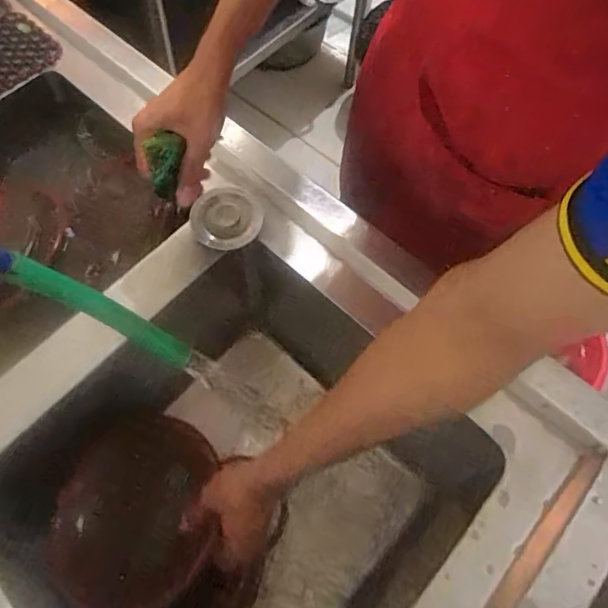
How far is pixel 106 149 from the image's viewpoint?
2.414 ft

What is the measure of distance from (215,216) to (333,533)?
45.5 centimetres

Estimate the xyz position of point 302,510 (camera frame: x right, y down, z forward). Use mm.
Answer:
(-8, 277, 810)

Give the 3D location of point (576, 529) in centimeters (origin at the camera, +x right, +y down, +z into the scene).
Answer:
(22.8, 18.6, 53.4)

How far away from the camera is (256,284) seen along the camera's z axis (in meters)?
0.895

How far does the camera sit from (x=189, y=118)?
1.591ft

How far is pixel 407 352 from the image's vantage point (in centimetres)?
40.5

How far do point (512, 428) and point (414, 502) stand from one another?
0.819 feet

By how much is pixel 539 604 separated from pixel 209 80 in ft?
1.713

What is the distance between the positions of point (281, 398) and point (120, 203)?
381 millimetres

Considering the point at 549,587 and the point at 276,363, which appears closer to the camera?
the point at 549,587

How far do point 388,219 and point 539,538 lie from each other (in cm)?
35.3

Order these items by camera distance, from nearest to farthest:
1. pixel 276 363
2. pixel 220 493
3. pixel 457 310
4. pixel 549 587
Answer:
1. pixel 457 310
2. pixel 549 587
3. pixel 220 493
4. pixel 276 363

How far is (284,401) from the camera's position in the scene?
0.860 meters

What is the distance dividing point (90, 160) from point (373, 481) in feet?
1.958

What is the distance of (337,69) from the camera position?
2.168 meters

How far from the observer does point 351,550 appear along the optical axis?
778mm

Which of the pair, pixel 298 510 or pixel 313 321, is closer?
pixel 298 510

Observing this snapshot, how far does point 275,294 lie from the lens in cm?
89.8

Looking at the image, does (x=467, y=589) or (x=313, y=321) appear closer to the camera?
(x=467, y=589)

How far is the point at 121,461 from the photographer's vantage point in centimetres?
68.6

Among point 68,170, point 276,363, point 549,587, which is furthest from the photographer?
point 276,363

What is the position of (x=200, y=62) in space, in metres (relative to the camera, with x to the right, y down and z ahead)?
(-0.097, -0.226, 0.474)
